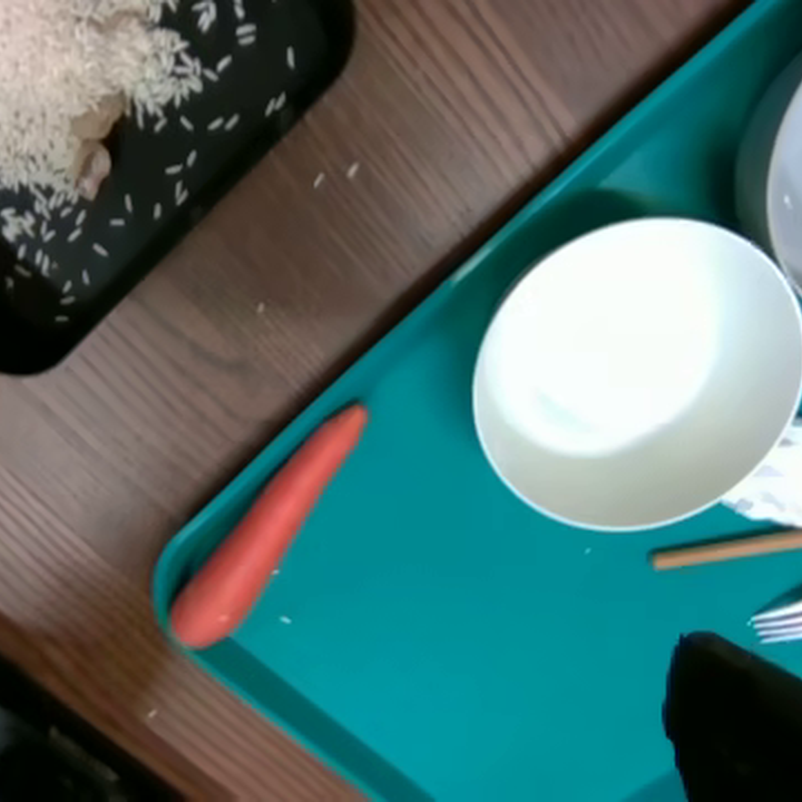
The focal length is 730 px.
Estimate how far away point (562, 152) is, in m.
0.280
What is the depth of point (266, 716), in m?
0.354
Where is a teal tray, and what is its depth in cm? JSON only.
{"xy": [448, 647], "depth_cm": 35.9}
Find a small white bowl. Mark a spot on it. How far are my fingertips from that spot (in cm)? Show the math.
Where the fingertips would meet: pixel (319, 659), depth ≈ 9.5 cm
Small white bowl: pixel (642, 364), depth ≈ 29.9 cm
Forward = object depth − fingertip depth = 29.9 − 9.5 = 20.4 cm
Right of the fingertips ≈ 13.2 cm
Down from the fingertips ≈ -5.0 cm
Distance = √(forward² + right² + down²) = √(20.4² + 13.2² + (-5.0)²) = 24.8 cm
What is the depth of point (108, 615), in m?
0.358
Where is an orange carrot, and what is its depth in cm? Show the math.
Position in the image: (217, 600)
Edge pixels: (183, 641), (366, 413)
Apparent size = √((366 − 183)² + (641 − 413)²) = 292 px
True size ≈ 13.1 cm
Depth = focal length × true size / apparent size = 730 × 13.1 / 292 = 32.8 cm
